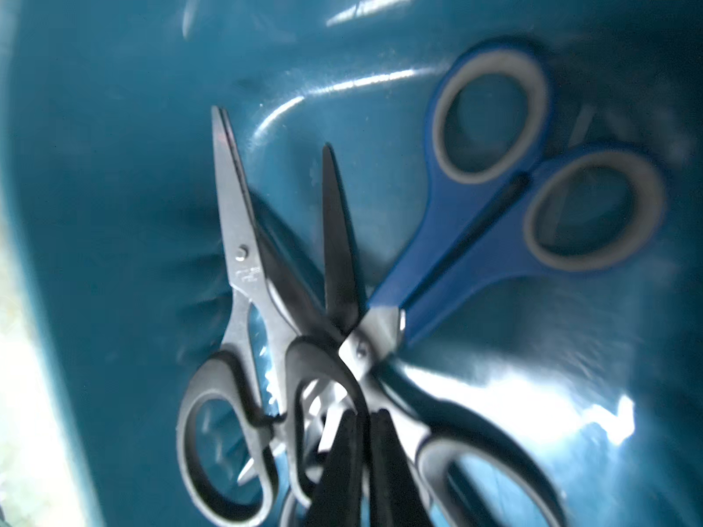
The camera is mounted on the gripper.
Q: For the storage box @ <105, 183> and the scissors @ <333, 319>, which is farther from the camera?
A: The scissors
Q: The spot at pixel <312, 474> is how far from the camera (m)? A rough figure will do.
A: 0.10 meters
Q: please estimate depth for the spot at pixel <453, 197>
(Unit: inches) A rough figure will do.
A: 3 inches
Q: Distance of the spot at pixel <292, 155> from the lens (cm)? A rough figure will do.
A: 10 centimeters
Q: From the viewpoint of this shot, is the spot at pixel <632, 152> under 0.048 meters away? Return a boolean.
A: False
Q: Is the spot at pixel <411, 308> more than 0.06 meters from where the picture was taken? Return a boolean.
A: True
